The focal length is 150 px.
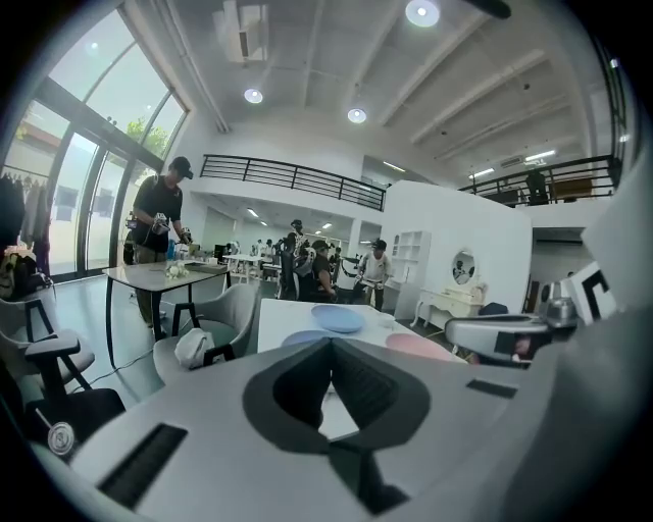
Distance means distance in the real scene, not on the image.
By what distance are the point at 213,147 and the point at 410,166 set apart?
7013 millimetres

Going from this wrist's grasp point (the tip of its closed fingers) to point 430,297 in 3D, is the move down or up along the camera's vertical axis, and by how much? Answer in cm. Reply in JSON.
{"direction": "down", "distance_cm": 49.2}

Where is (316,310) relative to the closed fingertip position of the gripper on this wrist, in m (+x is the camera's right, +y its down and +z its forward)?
(-0.056, 0.170, 0.598)

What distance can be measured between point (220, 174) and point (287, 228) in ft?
11.476

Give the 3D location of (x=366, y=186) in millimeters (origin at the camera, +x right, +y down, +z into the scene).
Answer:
(1326, -2588, 4712)

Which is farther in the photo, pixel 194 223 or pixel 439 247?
pixel 194 223

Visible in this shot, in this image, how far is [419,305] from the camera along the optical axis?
236.7 cm

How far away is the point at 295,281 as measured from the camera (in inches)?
58.69

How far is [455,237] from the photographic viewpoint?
221.3cm

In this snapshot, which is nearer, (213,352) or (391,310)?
(213,352)

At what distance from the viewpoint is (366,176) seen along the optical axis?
5936 mm

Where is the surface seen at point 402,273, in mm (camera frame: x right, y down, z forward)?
(1693, 230, 3237)

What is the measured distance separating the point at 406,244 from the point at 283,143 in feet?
15.628

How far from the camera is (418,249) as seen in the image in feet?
9.249

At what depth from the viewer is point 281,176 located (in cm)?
421.4

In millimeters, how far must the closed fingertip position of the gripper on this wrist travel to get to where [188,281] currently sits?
1119

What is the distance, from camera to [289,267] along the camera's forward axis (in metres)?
1.432

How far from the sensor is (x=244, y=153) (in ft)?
12.793

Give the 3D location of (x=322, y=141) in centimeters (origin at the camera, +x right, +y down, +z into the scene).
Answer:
(-13.4, -407.2, 430.8)

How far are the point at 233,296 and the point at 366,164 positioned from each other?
6.343 meters

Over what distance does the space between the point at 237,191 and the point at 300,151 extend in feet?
7.639

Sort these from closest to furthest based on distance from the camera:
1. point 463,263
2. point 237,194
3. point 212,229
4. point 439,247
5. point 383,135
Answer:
1. point 463,263
2. point 439,247
3. point 237,194
4. point 383,135
5. point 212,229

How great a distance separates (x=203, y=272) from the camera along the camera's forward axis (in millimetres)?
1062

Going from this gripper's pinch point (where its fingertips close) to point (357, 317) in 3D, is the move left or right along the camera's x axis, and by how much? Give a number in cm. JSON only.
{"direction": "right", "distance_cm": 13.7}

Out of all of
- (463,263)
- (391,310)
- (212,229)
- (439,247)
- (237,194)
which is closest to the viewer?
(463,263)

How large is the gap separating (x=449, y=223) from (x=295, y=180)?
13.680 ft

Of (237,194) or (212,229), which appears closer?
(237,194)
